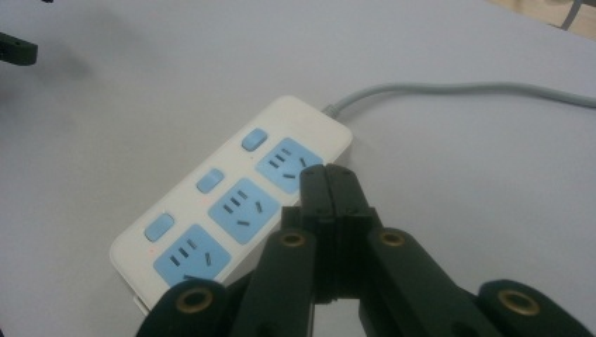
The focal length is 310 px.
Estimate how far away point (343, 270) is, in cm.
8.3
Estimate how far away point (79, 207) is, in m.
0.23
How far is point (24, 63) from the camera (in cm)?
24.3
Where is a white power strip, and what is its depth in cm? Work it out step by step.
Location: (196, 238)
Edges: (136, 294), (335, 121)
Size in the image = √((335 − 136)² + (294 − 121)²) = 264 px
Physical size ≈ 16.7 cm
Depth = focal length × physical size ÷ size in the image = 310 × 16.7 ÷ 264 = 19.6 cm
